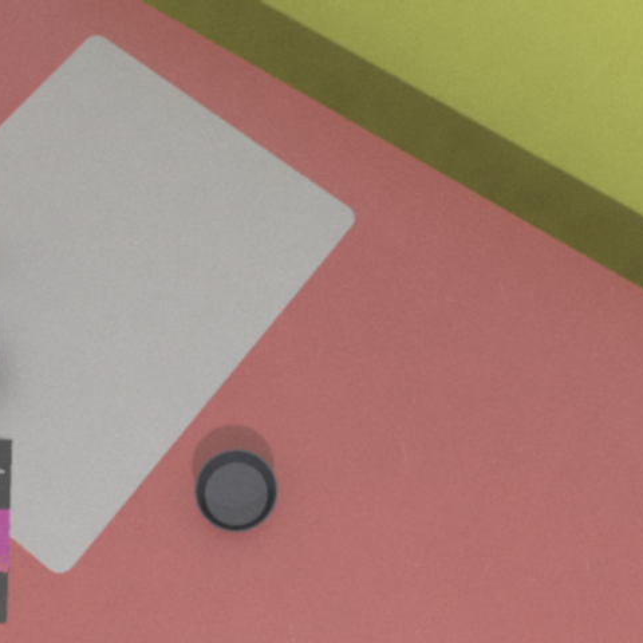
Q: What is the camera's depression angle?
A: 70°
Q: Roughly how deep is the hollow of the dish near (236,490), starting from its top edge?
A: 1.6 cm
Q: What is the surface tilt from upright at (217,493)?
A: 90°
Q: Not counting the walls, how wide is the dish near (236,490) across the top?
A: 6.2 cm
